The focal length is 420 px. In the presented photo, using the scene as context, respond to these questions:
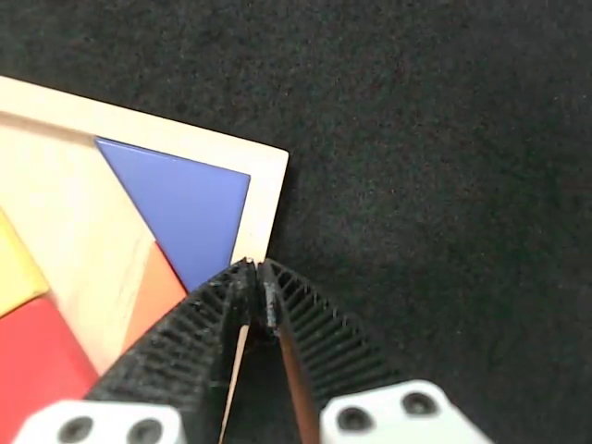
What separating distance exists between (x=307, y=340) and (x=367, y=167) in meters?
0.07

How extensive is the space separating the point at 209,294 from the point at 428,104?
0.10 metres

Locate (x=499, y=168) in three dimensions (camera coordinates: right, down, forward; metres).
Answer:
(0.074, -0.017, 0.150)

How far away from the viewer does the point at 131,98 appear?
13.8 cm

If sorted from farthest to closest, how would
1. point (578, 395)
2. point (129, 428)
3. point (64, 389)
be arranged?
point (578, 395) > point (64, 389) > point (129, 428)

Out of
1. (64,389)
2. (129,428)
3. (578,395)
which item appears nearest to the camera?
(129,428)

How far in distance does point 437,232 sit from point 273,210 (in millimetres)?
58

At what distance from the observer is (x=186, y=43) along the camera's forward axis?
0.463ft

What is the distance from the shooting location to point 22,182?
13.3 cm

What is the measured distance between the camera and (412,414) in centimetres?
7.8

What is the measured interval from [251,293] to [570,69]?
0.14 metres

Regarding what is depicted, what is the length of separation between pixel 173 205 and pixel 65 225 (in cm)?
3.5

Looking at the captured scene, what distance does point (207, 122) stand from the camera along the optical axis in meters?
0.14

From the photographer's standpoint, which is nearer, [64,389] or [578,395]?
[64,389]

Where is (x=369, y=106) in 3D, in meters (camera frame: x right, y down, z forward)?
(0.027, -0.038, 0.146)

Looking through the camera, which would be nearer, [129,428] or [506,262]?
[129,428]

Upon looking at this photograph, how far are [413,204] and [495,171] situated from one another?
3.2cm

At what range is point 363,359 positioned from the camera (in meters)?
0.09

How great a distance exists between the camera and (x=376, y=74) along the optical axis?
0.15 meters

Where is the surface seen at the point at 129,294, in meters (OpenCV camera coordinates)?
(-0.052, 0.025, 0.135)

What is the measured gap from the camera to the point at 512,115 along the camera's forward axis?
15.1 cm

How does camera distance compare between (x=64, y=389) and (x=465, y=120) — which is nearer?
(x=64, y=389)

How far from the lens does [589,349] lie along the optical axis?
15.0 cm
